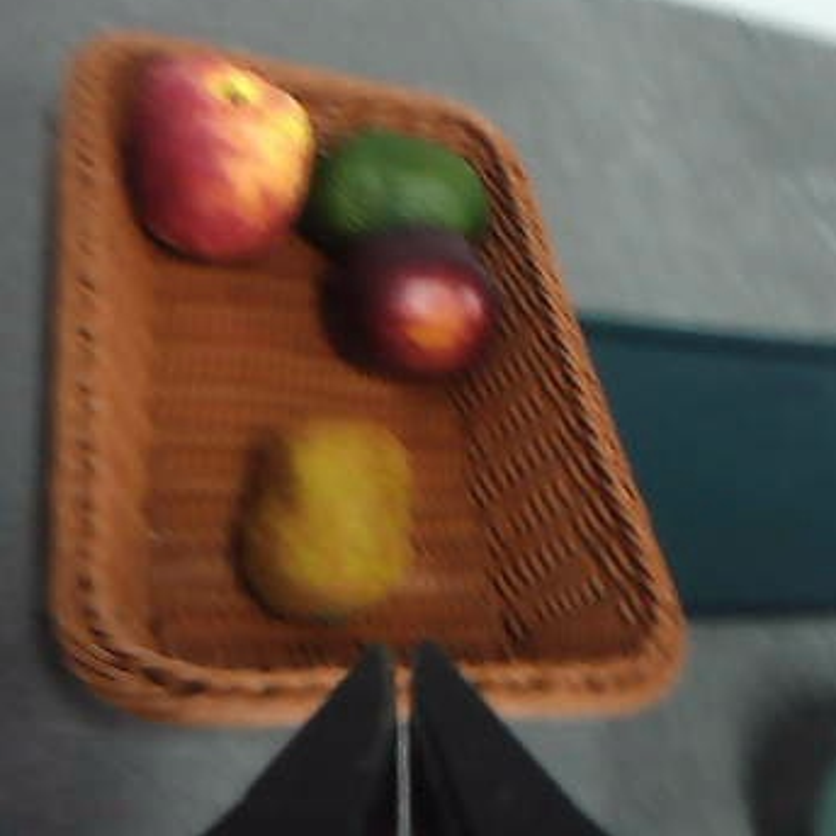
between the green fruit at pixel (382, 181) and the wicker basket at pixel (540, 579), the one farther from the fingertips is the green fruit.
The gripper lines up with the red-yellow apple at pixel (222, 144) by moving to the left.
Looking at the image, the red-yellow apple is positioned relative to the wicker basket at pixel (540, 579) in this vertical direction: up.
